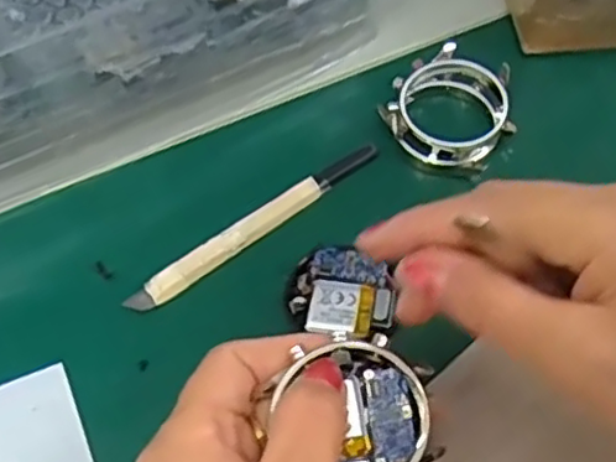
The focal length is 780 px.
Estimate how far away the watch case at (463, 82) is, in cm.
32.6
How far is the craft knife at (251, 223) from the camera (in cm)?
30.2
